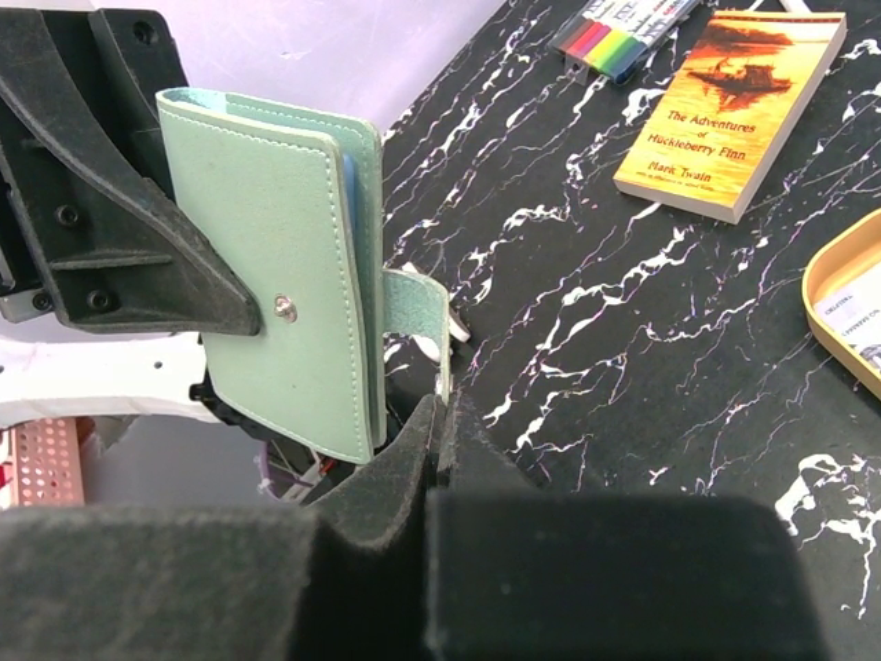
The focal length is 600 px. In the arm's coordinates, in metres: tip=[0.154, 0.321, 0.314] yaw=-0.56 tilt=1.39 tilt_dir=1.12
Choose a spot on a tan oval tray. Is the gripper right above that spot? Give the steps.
Tan oval tray: pixel (812, 282)
Going straight down, the gripper lands at: (701, 551)
Error right in the image: about 0.102 m
Error up in the image: about 0.146 m
Image right, in the arm's axes = (cos(yaw), sin(yaw)) = (cos(-0.56), sin(-0.56)) = (0.847, -0.531)
Image up, in the arm's axes = (-sin(yaw), cos(yaw)) = (0.531, 0.847)
Move = error right * image right + error up * image up = 0.102 * (0.847, -0.531) + 0.146 * (0.531, 0.847) = (0.164, 0.069) m
Goal = tip + move = (0.154, 0.321) + (0.164, 0.069) = (0.318, 0.390) m
Distance to move = sqrt(0.164^2 + 0.069^2) = 0.178 m
Lined up (within 0.02 m)? 0.178 >= 0.02, so no
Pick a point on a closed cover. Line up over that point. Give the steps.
Closed cover: pixel (280, 262)
Going straight down, the gripper lands at: (701, 551)
Error right in the image: about -0.037 m
Error up in the image: about 0.040 m
Image right, in the arm's axes = (cos(yaw), sin(yaw)) = (cos(-0.56), sin(-0.56)) = (0.847, -0.531)
Image up, in the arm's axes = (-sin(yaw), cos(yaw)) = (0.531, 0.847)
Move = error right * image right + error up * image up = -0.037 * (0.847, -0.531) + 0.040 * (0.531, 0.847) = (-0.010, 0.054) m
Goal = tip + move = (0.154, 0.321) + (-0.010, 0.054) = (0.144, 0.375) m
Distance to move = sqrt((-0.010)^2 + 0.054^2) = 0.055 m
Lined up already (within 0.02 m)? 0.055 >= 0.02, so no
